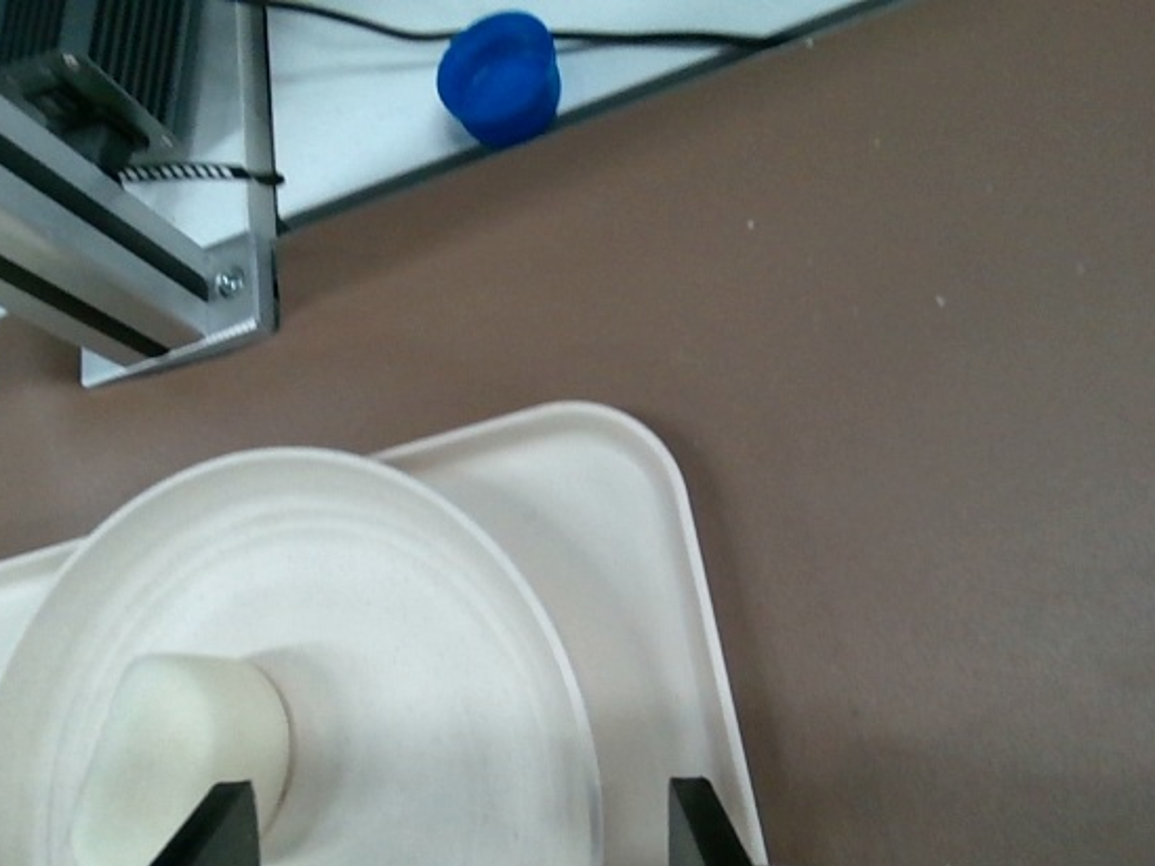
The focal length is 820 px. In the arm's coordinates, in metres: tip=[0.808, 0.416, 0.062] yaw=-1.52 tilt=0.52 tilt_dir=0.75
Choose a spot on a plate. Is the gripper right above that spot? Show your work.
Plate: pixel (434, 835)
Where the gripper would land: (545, 787)
Gap right in the image ~ -0.032 m
Gap up in the image ~ -0.012 m
Image right, in the arm's axes = (cos(yaw), sin(yaw)) = (cos(-1.52), sin(-1.52)) = (0.051, -0.999)
Image up, in the arm's axes = (-sin(yaw), cos(yaw)) = (0.999, 0.051)
Move = gap right * image right + gap up * image up = -0.032 * (0.051, -0.999) + (-0.012) * (0.999, 0.051) = (-0.014, 0.031) m
New position = tip + move = (0.808, 0.416) + (-0.014, 0.031) = (0.794, 0.447) m
Length of the move = sqrt((-0.014)**2 + 0.031**2) = 0.034 m
Lined up (within 0.02 m)? 0.034 >= 0.02, so no
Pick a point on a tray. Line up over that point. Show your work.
Tray: pixel (575, 488)
Where the gripper would land: (545, 787)
Gap right in the image ~ 0.011 m
Gap up in the image ~ 0.081 m
Image right, in the arm's axes = (cos(yaw), sin(yaw)) = (cos(-1.52), sin(-1.52)) = (0.051, -0.999)
Image up, in the arm's axes = (-sin(yaw), cos(yaw)) = (0.999, 0.051)
Move = gap right * image right + gap up * image up = 0.011 * (0.051, -0.999) + 0.081 * (0.999, 0.051) = (0.081, -0.007) m
New position = tip + move = (0.808, 0.416) + (0.081, -0.007) = (0.889, 0.409) m
Length of the move = sqrt(0.081**2 + (-0.007)**2) = 0.081 m
Lined up before moving (within 0.02 m)? 0.081 >= 0.02, so no
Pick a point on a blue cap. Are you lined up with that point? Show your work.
Blue cap: pixel (499, 85)
Where the gripper would land: (545, 787)
Gap right in the image ~ -0.010 m
Gap up in the image ~ 0.228 m
Image right, in the arm's axes = (cos(yaw), sin(yaw)) = (cos(-1.52), sin(-1.52)) = (0.051, -0.999)
Image up, in the arm's axes = (-sin(yaw), cos(yaw)) = (0.999, 0.051)
Move = gap right * image right + gap up * image up = -0.010 * (0.051, -0.999) + 0.228 * (0.999, 0.051) = (0.227, 0.022) m
New position = tip + move = (0.808, 0.416) + (0.227, 0.022) = (1.035, 0.438) m
Length of the move = sqrt(0.227**2 + 0.022**2) = 0.228 m
Lined up (within 0.02 m)? 0.228 >= 0.02, so no
